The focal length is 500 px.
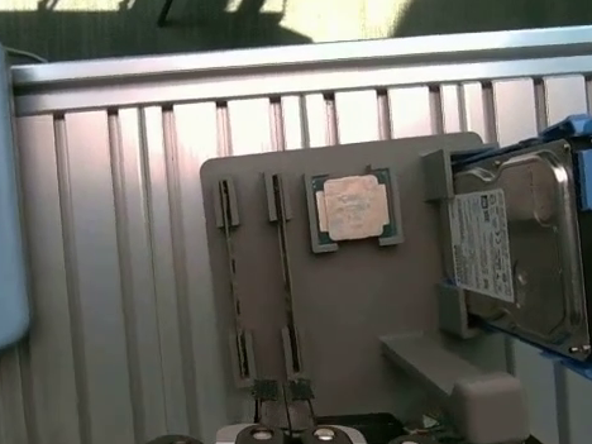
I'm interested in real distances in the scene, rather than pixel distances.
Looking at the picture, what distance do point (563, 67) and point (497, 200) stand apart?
0.583 feet

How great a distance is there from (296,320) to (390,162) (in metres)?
0.133

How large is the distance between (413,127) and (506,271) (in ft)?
0.461

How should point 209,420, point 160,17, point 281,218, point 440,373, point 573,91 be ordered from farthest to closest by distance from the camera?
point 160,17
point 573,91
point 209,420
point 281,218
point 440,373

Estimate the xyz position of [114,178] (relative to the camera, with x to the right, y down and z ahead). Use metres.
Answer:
(-0.134, -0.032, 0.358)

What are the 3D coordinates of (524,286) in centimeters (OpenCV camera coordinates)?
(11.8, 3.3, 26.6)

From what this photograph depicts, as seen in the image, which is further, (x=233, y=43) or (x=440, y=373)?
(x=233, y=43)

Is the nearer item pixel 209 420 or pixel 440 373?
pixel 440 373

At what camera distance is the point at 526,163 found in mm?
254

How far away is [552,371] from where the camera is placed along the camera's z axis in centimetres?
38.9

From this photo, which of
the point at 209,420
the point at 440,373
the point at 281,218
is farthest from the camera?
the point at 209,420

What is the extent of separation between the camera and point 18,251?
31.6cm

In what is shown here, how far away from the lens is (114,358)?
1.154 feet

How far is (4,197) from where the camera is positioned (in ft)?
1.027

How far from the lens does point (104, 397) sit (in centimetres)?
35.1

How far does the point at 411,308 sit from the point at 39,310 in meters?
0.271

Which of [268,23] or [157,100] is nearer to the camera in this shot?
[157,100]

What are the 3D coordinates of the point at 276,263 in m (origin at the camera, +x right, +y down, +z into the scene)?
(-0.015, 0.030, 0.359)

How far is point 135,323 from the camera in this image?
355mm

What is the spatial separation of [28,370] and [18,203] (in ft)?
0.409

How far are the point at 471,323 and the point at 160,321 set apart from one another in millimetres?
216

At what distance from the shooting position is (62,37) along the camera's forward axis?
1.147m

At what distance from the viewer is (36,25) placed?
3.751 feet
